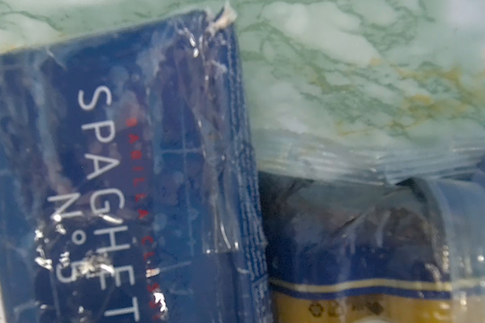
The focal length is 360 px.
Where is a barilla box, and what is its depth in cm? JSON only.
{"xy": [111, 123], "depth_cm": 9.1}
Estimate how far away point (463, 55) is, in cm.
11.3
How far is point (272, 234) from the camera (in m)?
0.105
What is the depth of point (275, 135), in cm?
11.9
